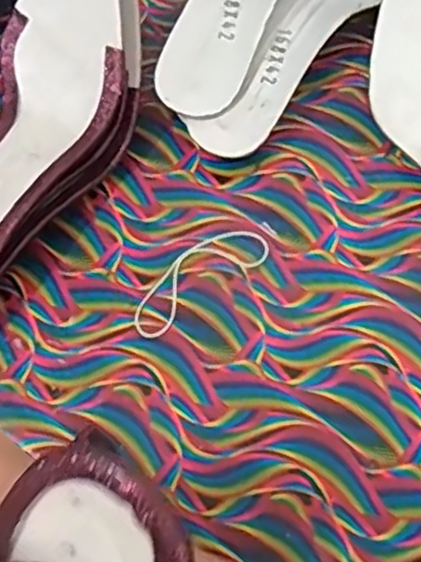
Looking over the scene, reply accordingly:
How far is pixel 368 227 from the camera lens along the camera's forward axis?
0.415m

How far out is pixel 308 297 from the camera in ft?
1.303

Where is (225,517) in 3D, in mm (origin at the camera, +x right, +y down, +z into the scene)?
(8, 118, 346)

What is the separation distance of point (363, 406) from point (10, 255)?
20.9cm

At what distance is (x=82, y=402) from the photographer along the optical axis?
0.374m

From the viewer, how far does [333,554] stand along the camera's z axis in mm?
339

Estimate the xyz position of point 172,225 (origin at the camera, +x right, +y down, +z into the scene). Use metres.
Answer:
(-0.023, -0.033, 0.420)

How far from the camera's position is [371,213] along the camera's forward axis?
41.9 cm

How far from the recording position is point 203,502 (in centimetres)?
35.0

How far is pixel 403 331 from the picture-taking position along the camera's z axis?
1.268ft

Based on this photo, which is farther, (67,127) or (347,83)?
(347,83)

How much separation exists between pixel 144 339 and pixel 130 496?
0.710 ft

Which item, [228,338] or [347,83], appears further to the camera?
[347,83]

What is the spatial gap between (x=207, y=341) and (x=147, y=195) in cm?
10.3

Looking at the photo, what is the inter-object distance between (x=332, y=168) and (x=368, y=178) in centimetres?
2.3

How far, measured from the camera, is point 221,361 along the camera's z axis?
1.257ft

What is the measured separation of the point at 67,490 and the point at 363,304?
9.82 inches

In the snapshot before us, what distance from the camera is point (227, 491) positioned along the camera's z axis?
1.158ft

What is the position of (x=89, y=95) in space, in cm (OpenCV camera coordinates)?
(-7.0, -10.8, 40.6)

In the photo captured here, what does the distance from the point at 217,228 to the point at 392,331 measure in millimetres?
118
